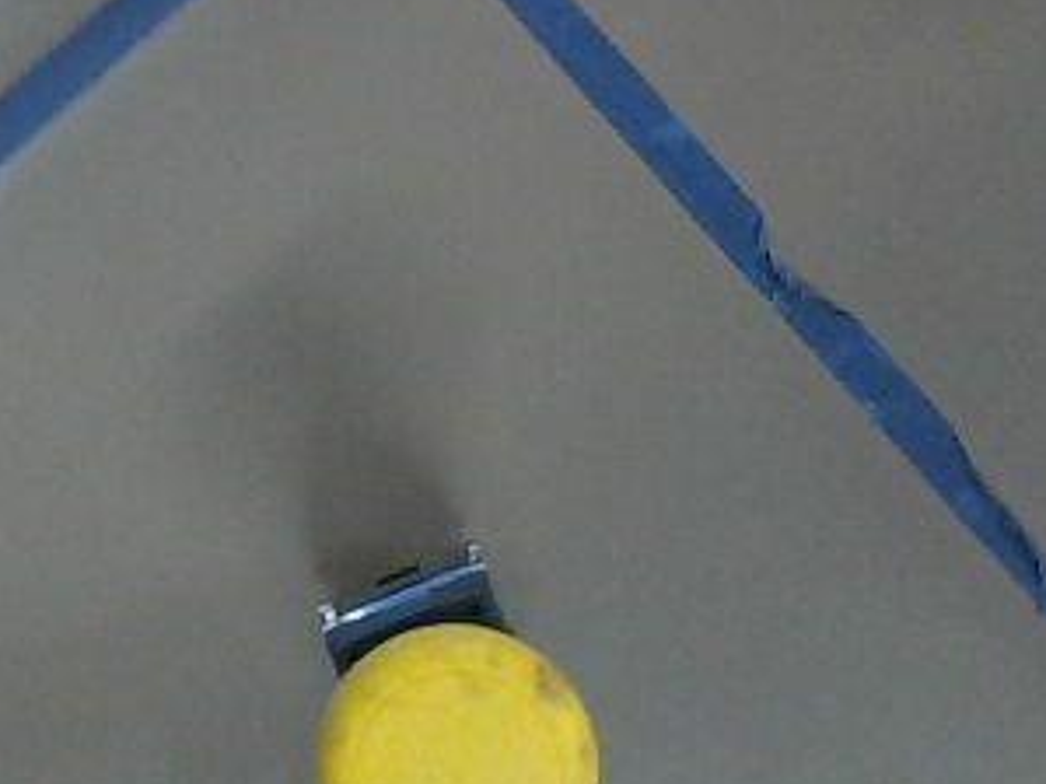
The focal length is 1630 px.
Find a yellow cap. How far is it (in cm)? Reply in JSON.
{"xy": [460, 736], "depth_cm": 22.5}
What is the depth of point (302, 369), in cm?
29.9
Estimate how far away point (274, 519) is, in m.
0.299
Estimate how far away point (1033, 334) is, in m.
0.291
